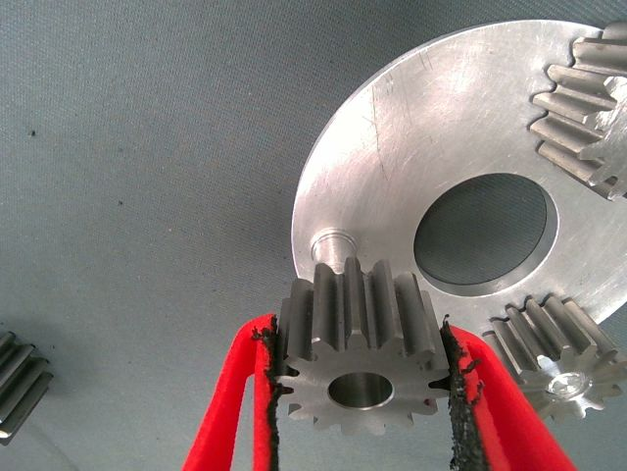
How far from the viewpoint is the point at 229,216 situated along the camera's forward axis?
140 mm

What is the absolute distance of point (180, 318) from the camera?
16.5 centimetres

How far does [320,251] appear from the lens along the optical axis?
13.4 centimetres

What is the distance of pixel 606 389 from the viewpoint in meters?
0.136

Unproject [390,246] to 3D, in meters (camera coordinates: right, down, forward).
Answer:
(0.026, 0.002, 0.139)

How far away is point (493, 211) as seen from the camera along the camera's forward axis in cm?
14.0

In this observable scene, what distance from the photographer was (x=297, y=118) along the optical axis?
0.405ft

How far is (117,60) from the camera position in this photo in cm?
11.3

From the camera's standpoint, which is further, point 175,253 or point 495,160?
point 175,253

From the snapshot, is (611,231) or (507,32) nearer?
(507,32)

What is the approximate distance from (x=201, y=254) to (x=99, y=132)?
0.178ft

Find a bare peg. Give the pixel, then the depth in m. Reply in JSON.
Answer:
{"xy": [336, 242], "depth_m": 0.133}

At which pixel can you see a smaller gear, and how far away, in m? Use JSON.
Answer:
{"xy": [357, 347], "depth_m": 0.079}

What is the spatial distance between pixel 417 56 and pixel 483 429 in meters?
0.096

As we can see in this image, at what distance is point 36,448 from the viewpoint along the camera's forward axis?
21.0 centimetres

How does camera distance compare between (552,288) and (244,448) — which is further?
(244,448)

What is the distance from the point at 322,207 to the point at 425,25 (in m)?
0.063

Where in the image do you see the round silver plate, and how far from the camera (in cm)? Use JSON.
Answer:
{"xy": [393, 127], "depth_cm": 11.8}

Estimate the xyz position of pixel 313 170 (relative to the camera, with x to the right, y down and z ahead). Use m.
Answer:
(-0.002, -0.023, 0.126)

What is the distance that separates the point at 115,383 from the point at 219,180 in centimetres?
12.2
